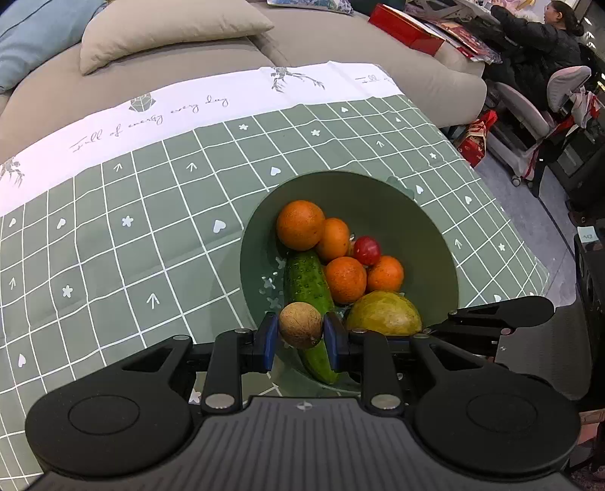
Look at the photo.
Depth estimate for the small brown round fruit at (x=300, y=325), please. Answer in inches. Roughly is fine. Reply in plain English.
Estimated at 6 inches.

Are the camera and the floor at (x=529, y=211) separated by more than 19 inches?
Yes

Quick one: the spot at pixel (x=349, y=482) or the spot at pixel (x=298, y=409), which is farther out from the camera? Reply in plain English.
The more distant is the spot at pixel (x=298, y=409).

